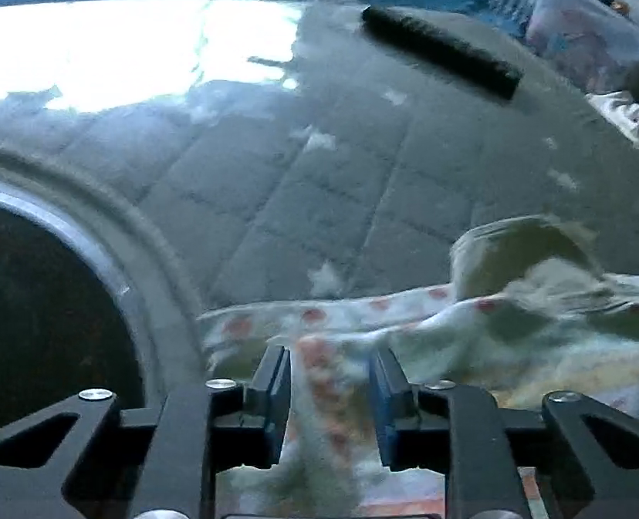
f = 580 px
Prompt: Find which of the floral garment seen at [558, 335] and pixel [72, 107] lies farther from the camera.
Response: Pixel [72, 107].

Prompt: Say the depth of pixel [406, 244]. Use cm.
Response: 31.3 centimeters.

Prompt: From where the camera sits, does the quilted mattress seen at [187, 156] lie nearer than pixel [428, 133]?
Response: Yes.

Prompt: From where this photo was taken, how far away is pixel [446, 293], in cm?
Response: 27.6 centimeters.

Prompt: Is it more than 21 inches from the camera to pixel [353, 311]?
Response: No.

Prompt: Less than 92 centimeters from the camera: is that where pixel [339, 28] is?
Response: Yes.

